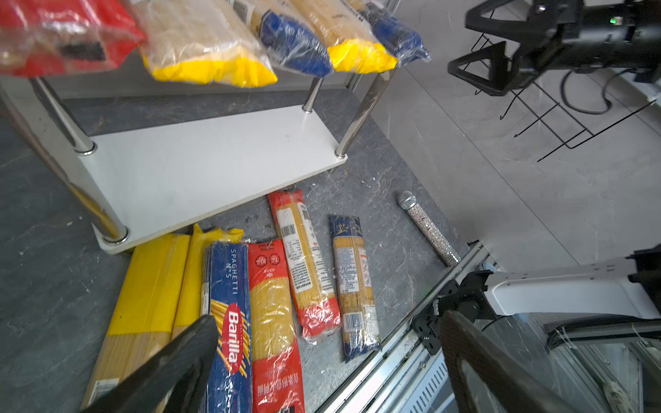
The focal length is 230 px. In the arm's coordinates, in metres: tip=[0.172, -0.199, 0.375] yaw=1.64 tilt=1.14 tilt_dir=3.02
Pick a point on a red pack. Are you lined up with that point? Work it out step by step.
Red pack: pixel (276, 357)
Where the gripper would land if lowered straight down: (246, 366)
Error right in the picture ≈ 0.045 m
Error up in the picture ≈ 0.011 m
Picture right, in the arm's axes = (cos(yaw), sin(yaw)) = (cos(1.64), sin(1.64)) = (-0.069, 0.998)
Picture up, in the arm's axes = (-sin(yaw), cos(yaw)) = (-0.998, -0.069)
Move = error right · picture right + error up · picture up = 0.045 · (-0.069, 0.998) + 0.011 · (-0.998, -0.069) = (-0.014, 0.044) m
Target = tip + move = (0.172, -0.199) + (-0.014, 0.044) = (0.158, -0.155) m
Distance to move = √((-0.014)² + 0.044²) = 0.046 m
Lined up (within 0.02 m)? 0.046 ≥ 0.02, so no
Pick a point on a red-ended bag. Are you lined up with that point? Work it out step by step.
Red-ended bag: pixel (58, 36)
Where the gripper would land if lowered straight down: (246, 366)
Error right in the picture ≈ -0.139 m
Error up in the picture ≈ 0.108 m
Picture right, in the arm's axes = (cos(yaw), sin(yaw)) = (cos(1.64), sin(1.64)) = (-0.069, 0.998)
Picture up, in the arm's axes = (-sin(yaw), cos(yaw)) = (-0.998, -0.069)
Move = error right · picture right + error up · picture up = -0.139 · (-0.069, 0.998) + 0.108 · (-0.998, -0.069) = (-0.098, -0.146) m
Target = tip + move = (0.172, -0.199) + (-0.098, -0.146) = (0.074, -0.345) m
Distance to move = √((-0.098)² + (-0.146)²) = 0.176 m
Lined up (within 0.02 m)? 0.176 ≥ 0.02, so no
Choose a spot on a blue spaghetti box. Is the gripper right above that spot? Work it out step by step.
Blue spaghetti box: pixel (226, 288)
Where the gripper would land if lowered straight down: (246, 366)
Error right in the picture ≈ -0.049 m
Error up in the picture ≈ 0.092 m
Picture right, in the arm's axes = (cos(yaw), sin(yaw)) = (cos(1.64), sin(1.64)) = (-0.069, 0.998)
Picture up, in the arm's axes = (-sin(yaw), cos(yaw)) = (-0.998, -0.069)
Move = error right · picture right + error up · picture up = -0.049 · (-0.069, 0.998) + 0.092 · (-0.998, -0.069) = (-0.088, -0.055) m
Target = tip + move = (0.172, -0.199) + (-0.088, -0.055) = (0.084, -0.254) m
Distance to move = √((-0.088)² + (-0.055)²) = 0.104 m
Lined up (within 0.02 m)? 0.104 ≥ 0.02, so no
